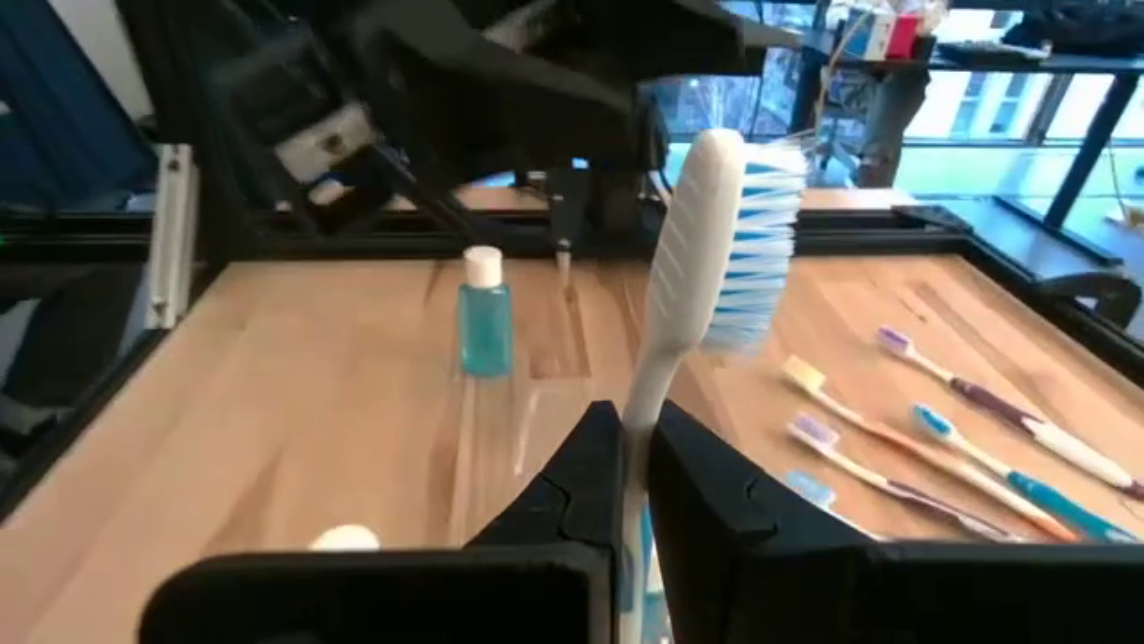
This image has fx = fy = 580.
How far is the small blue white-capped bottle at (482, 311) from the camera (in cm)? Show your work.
Real size ≈ 3.6 cm
Edges: (458, 311), (512, 311)
Size in the image = 512 − 458 = 54 px
Distance from the camera = focal length × real size / size in the image = 580 × 3.6 / 54 = 38.7 cm
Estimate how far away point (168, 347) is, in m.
0.418
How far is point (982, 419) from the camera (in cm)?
38.8
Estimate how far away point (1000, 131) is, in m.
3.413
